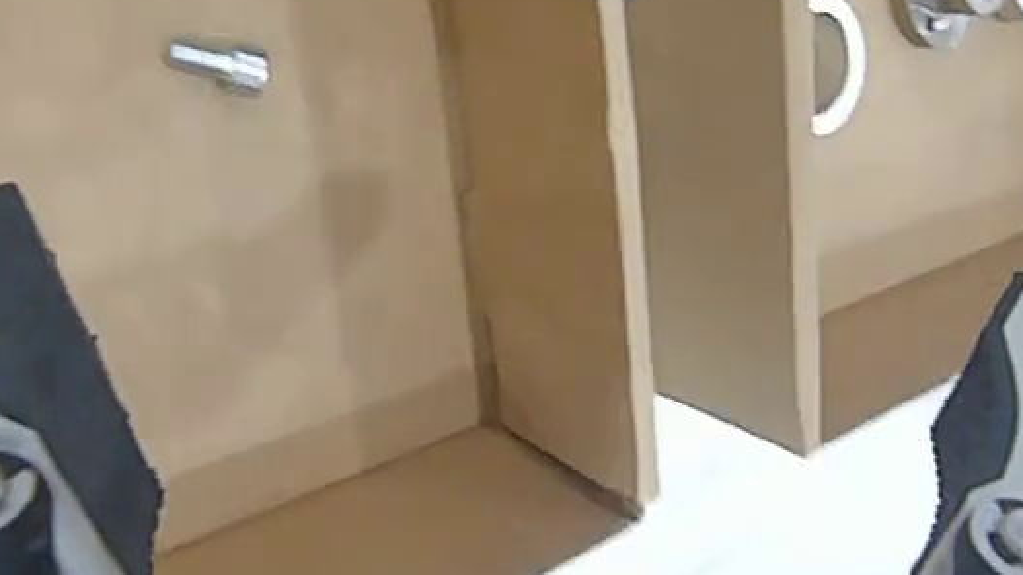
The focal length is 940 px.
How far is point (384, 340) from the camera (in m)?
0.259
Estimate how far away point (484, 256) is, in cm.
26.7
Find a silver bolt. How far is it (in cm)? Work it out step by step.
Position in the image: (236, 67)
Endpoints: (168, 63), (269, 73)
Size in the image = √((269 − 168)² + (73 − 63)²) = 101 px
Real size ≈ 2.3 cm
Distance from the camera = focal length × real size / size in the image = 940 × 2.3 / 101 = 21.4 cm
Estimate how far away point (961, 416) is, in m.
0.109
